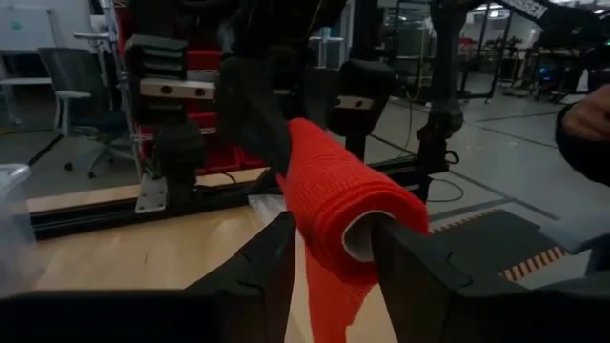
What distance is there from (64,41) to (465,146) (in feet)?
16.174

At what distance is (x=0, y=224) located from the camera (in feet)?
1.190

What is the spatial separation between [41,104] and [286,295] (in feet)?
17.306

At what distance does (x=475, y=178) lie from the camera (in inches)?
105.79

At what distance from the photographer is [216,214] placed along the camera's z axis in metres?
0.583

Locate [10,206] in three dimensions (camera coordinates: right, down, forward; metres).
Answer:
(-0.365, 0.040, 0.375)

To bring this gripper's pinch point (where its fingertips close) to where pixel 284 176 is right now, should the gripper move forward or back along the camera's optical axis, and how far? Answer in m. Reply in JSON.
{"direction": "forward", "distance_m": 0.064}

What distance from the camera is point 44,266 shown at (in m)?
0.443

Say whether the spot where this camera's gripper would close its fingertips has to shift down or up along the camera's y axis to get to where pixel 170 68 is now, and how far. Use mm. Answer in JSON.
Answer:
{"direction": "up", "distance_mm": 86}

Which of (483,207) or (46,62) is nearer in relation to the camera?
(483,207)

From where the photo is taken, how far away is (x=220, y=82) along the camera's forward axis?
0.195 metres

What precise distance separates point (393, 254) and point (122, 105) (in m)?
3.346

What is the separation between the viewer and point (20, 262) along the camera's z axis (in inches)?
15.68

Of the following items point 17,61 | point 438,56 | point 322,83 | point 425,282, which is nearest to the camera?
point 425,282

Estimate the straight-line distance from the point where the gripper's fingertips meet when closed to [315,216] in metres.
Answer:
0.011

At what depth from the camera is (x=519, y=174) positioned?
2784mm

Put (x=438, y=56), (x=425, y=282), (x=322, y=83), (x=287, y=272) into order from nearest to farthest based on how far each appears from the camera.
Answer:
(x=425, y=282), (x=287, y=272), (x=322, y=83), (x=438, y=56)

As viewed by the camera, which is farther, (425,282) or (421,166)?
(421,166)

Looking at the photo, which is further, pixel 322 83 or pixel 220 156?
pixel 220 156

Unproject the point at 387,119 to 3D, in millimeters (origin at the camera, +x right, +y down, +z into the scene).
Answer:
(1189, -806, 4552)

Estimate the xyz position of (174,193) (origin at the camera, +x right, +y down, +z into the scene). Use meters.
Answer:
(-0.244, 0.037, 0.568)

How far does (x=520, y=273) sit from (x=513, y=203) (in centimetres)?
93.3

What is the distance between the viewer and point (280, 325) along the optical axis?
8.2 cm

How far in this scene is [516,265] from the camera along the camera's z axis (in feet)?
5.204

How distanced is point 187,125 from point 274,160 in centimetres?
42.1

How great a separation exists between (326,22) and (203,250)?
1.280 ft

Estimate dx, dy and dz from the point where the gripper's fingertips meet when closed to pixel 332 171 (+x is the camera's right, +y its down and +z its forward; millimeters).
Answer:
(-1, -20, 4)
